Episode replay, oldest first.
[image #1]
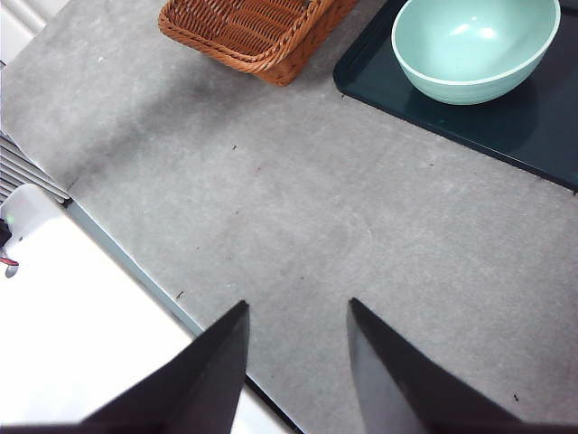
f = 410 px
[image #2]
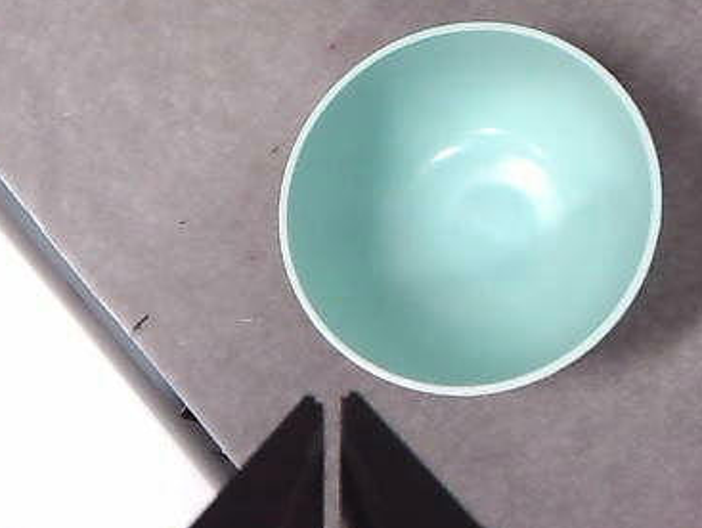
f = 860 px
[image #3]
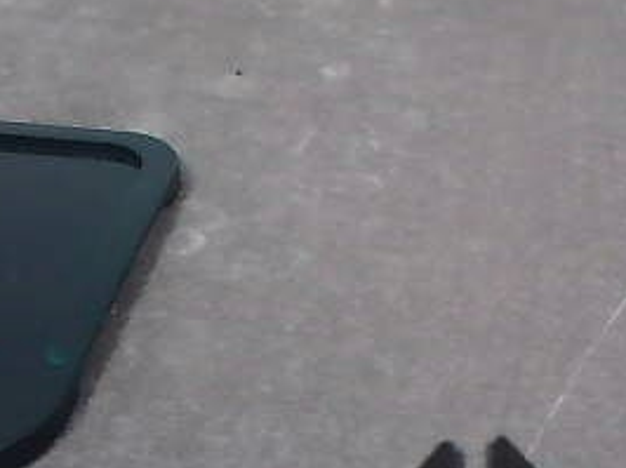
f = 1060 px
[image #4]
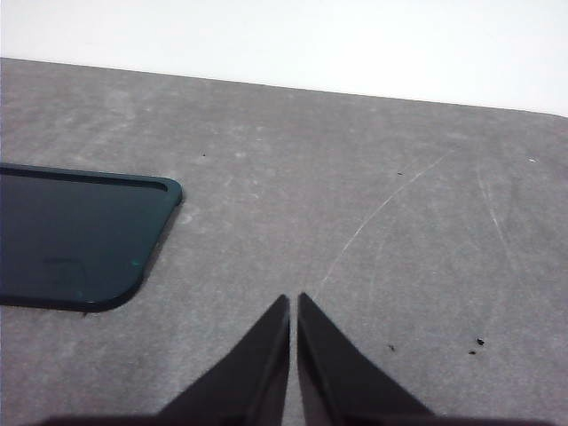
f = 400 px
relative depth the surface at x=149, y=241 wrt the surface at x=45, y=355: 3.2in
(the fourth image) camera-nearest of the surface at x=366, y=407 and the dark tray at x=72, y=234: The surface at x=366, y=407
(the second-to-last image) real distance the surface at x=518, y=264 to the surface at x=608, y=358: 2.0in
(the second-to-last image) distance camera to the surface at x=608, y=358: 12.3in
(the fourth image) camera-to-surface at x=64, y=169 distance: 15.7in
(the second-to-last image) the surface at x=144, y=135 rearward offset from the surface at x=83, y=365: 3.8in
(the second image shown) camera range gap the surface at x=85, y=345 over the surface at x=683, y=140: 2.3in
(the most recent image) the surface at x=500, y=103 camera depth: 27.7in
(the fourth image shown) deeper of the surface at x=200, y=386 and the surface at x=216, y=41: The surface at x=216, y=41
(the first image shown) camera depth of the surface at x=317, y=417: 11.5in
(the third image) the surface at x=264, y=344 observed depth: 12.5in
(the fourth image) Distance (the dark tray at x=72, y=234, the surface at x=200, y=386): 11.1in
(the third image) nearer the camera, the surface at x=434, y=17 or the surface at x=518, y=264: The surface at x=518, y=264
